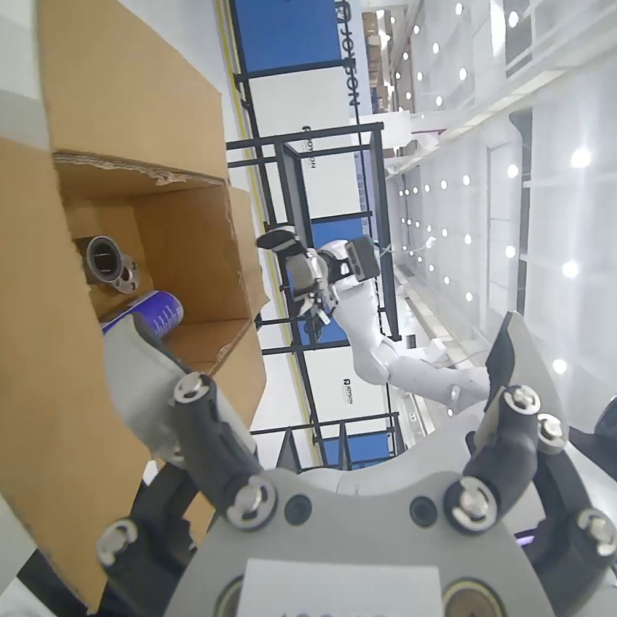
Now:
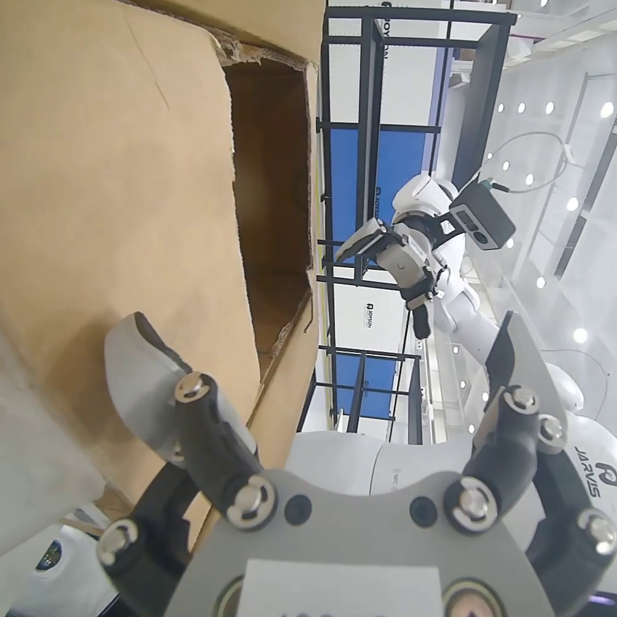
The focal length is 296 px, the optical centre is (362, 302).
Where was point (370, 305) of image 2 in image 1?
[346, 380]
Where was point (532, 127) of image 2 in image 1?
[457, 198]
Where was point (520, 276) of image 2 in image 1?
[487, 324]
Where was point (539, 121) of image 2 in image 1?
[461, 192]
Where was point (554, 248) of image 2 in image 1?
[508, 293]
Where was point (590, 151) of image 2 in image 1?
[510, 205]
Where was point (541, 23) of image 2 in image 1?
[441, 118]
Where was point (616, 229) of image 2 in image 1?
[554, 263]
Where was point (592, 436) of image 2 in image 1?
hidden
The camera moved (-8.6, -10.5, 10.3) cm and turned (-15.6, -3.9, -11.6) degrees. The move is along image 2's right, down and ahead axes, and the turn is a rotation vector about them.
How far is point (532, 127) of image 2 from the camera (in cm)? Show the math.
In image 1: (457, 198)
Lens distortion: too large to triangulate
Depth by eye ≈ 481.8 cm
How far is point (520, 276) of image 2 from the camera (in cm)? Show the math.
In image 1: (487, 324)
Lens distortion: small
With the camera's turn undone = (487, 324) rotated by (15.6, 3.9, 11.6) degrees = (513, 271)
Shift in x = 513 - 520 = -7 px, too small to triangulate
Depth by eye ≈ 533.1 cm
